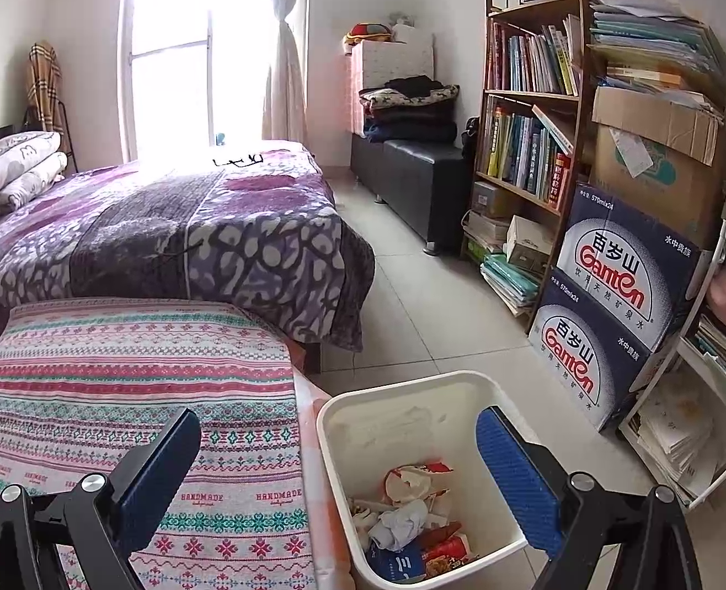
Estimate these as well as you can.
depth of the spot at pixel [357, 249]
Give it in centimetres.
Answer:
64 centimetres.
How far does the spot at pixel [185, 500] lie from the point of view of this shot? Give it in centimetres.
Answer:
23 centimetres.
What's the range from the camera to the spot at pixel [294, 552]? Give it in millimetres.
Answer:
202 millimetres.
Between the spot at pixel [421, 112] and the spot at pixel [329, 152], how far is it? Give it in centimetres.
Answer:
95 centimetres.
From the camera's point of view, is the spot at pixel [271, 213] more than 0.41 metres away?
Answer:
Yes.
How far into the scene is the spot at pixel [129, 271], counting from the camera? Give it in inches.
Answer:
19 inches.
